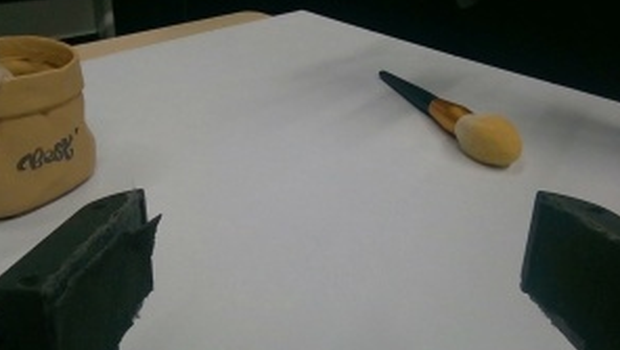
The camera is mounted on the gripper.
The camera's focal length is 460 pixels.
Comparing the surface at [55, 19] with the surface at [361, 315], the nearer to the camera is the surface at [361, 315].
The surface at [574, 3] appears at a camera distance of 101.0 centimeters.
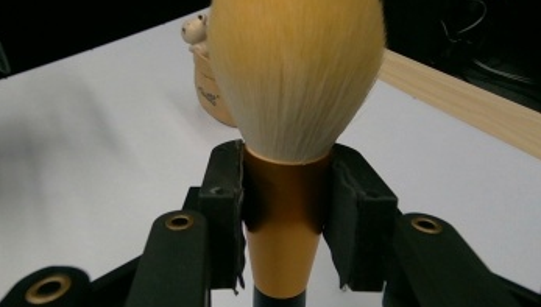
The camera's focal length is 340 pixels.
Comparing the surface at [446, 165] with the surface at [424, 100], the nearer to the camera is the surface at [446, 165].
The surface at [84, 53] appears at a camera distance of 50.4 centimeters.
